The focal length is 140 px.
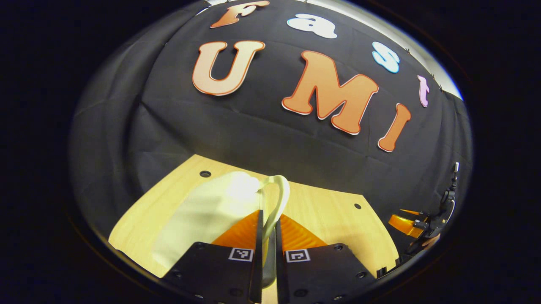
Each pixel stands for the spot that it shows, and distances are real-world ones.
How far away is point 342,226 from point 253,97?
77.8cm

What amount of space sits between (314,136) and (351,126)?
19.3 centimetres

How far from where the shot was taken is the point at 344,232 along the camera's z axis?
1.504ft

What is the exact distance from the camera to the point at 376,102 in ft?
1.48

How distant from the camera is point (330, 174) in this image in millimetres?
717

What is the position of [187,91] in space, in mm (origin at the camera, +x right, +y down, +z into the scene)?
(-401, -351, 500)

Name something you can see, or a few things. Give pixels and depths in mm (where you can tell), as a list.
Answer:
- black cloth wall (253, 127): 597 mm
- small pale yellow soft suitcase (203, 215)
- light wooden tabletop (329, 220): 530 mm

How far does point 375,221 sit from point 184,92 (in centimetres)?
133.5

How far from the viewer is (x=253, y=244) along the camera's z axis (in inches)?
3.00

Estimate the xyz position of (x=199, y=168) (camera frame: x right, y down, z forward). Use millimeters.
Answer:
(-381, 84, 651)

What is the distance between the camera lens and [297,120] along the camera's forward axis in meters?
0.56

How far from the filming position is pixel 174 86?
0.47m

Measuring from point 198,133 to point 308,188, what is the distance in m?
0.71

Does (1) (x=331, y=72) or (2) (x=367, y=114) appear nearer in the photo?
(1) (x=331, y=72)

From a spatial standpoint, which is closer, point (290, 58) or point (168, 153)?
point (290, 58)

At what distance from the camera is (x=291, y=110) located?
0.53 meters

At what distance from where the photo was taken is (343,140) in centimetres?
58.6

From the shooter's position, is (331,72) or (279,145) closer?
(331,72)
